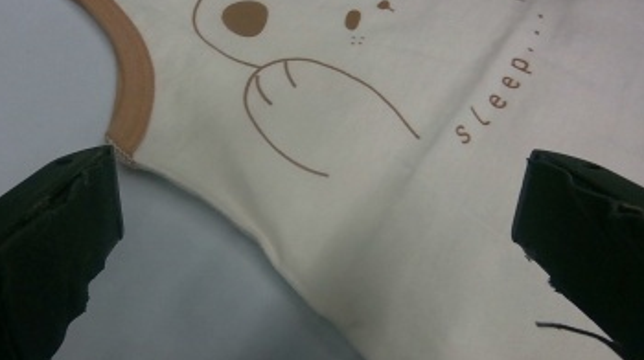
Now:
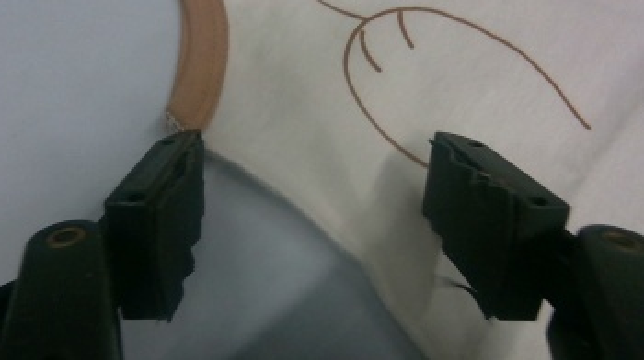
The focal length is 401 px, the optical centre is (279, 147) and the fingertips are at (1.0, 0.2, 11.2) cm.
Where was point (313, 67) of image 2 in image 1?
[221, 102]
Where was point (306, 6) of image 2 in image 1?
[214, 59]
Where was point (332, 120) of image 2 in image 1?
[235, 140]
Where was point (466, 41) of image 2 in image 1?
[333, 81]
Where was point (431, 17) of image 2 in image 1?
[308, 65]
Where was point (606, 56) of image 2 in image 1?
[429, 88]
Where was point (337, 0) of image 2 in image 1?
[238, 54]
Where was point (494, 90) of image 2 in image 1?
[352, 114]
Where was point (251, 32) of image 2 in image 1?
[172, 78]
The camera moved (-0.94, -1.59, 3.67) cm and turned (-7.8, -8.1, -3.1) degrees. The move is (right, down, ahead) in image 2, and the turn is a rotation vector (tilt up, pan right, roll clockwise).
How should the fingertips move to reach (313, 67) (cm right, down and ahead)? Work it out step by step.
In image 1: (221, 102)
Lens distortion: small
With the camera's turn undone = (221, 102) rotated by (7.8, 8.1, 3.1) degrees = (281, 45)
Disparity in x = 281 - 313 = -32 px
Pixels from centre = 281 - 279 = 2 px
Depth = (focal length * move right - pixels from centre * move ahead) / disparity = (401 * (-0.94) - 2 * 3.67) / (-32) = (-376.94 - 7.34) / (-32) = -384.28 / (-32) = 12.0 cm
Right of the camera = (x - centre x) * depth / focal length = (313 - 279) * 12.0 / 401 = 1.0 cm
Down from the camera = (y - centre y) * depth / focal length = (67 - 147) * 12.0 / 401 = -2.4 cm
From the fingertips = (right, down, depth) - fingertips = (1.0, -2.4, 12.0) - (1.0, 0.2, 11.2) = (0.0, -2.6, 0.8) cm
Between the fingers? no
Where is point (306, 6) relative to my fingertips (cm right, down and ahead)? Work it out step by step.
In image 1: (214, 59)
Lens distortion: small
With the camera's turn undone = (214, 59) rotated by (7.8, 8.1, 3.1) degrees = (276, -1)
Disparity in x = 276 - 306 = -30 px
Pixels from centre = 276 - 279 = -3 px
Depth = (focal length * move right - pixels from centre * move ahead) / disparity = (401 * (-0.94) - (-3) * 3.67) / (-30) = (-376.94 - (-11.01)) / (-30) = -365.93 / (-30) = 12.2 cm
Right of the camera = (x - centre x) * depth / focal length = (306 - 279) * 12.2 / 401 = 0.8 cm
Down from the camera = (y - centre y) * depth / focal length = (6 - 147) * 12.2 / 401 = -4.3 cm
From the fingertips = (right, down, depth) - fingertips = (0.8, -4.3, 12.2) - (1.0, 0.2, 11.2) = (-0.2, -4.5, 1.0) cm
Between the fingers? no
